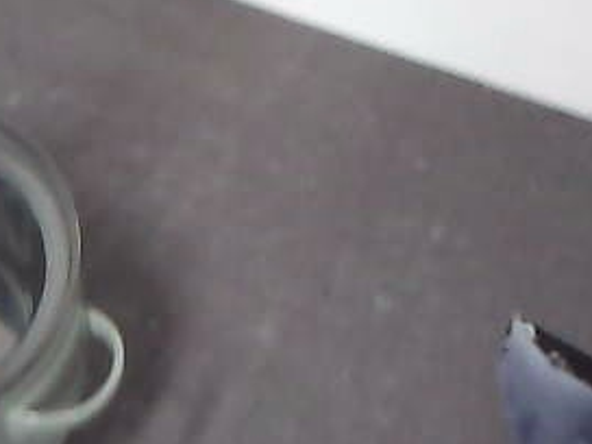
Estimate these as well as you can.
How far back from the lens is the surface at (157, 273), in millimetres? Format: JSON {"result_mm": 675}
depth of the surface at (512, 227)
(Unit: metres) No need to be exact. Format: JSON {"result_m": 0.76}
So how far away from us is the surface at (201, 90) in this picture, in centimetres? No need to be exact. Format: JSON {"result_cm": 81}
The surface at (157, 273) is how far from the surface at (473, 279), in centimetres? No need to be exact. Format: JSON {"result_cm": 23}
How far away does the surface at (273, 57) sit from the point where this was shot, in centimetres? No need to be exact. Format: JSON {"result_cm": 85}
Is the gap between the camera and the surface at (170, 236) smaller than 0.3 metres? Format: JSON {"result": false}
